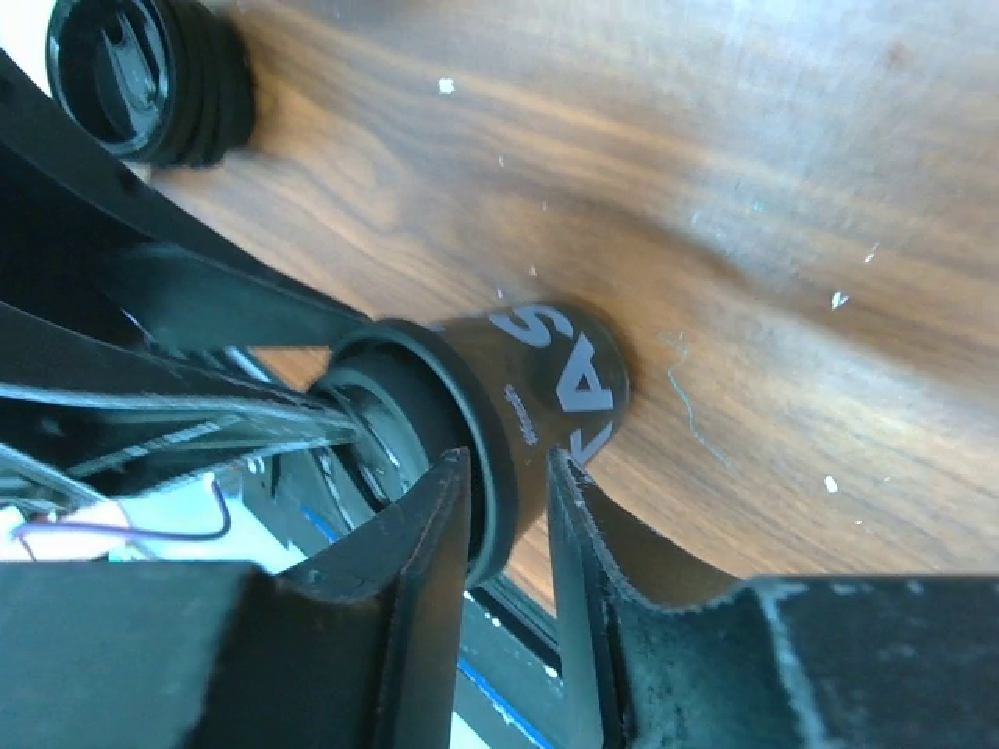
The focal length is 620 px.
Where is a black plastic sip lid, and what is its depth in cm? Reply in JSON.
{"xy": [150, 74], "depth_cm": 30.8}
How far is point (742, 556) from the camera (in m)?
0.243
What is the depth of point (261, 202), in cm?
37.0
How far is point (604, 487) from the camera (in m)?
0.275
